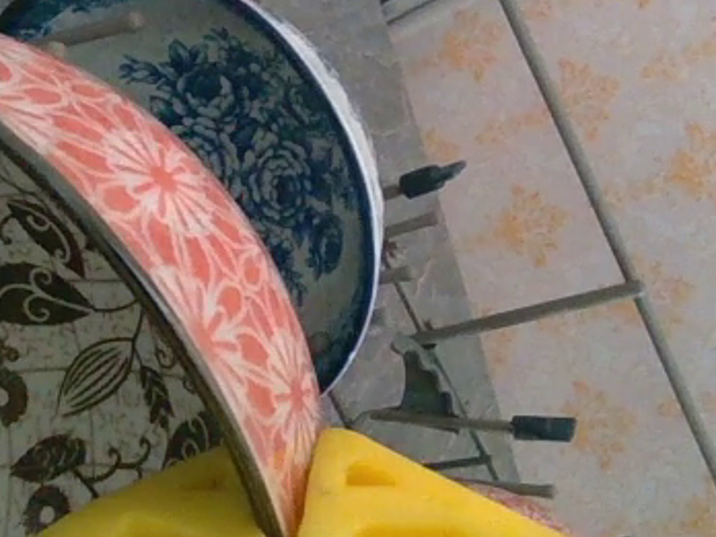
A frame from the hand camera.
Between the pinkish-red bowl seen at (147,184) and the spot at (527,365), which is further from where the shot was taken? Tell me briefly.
The spot at (527,365).
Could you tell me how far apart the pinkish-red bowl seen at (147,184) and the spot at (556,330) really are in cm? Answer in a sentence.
It's about 53.4 cm.
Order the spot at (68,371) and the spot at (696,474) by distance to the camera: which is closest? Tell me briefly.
the spot at (68,371)
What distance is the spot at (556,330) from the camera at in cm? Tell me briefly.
Approximately 58.3 cm.
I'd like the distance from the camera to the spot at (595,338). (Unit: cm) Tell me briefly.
About 56.9 cm.
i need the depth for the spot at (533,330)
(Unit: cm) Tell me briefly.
59.1 cm.
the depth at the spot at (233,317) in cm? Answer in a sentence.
I'd say 7.5 cm.
